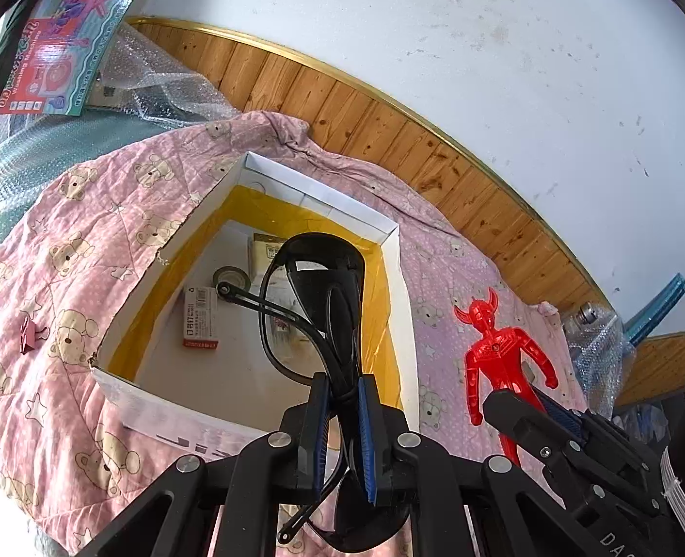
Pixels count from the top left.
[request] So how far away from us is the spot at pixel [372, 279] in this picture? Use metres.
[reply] Depth: 0.401 m.
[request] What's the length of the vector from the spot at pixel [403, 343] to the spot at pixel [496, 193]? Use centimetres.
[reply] Roughly 58.2 cm in a straight line.
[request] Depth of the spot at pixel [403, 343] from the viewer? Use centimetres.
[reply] 26.9 cm from the camera.
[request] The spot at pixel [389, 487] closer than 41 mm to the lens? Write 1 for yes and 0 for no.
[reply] 0
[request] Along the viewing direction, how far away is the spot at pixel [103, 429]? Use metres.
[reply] I'd estimate 0.170 m.
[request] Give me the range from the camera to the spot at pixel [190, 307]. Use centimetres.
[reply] The spot at pixel [190, 307] sits about 28.3 cm away.
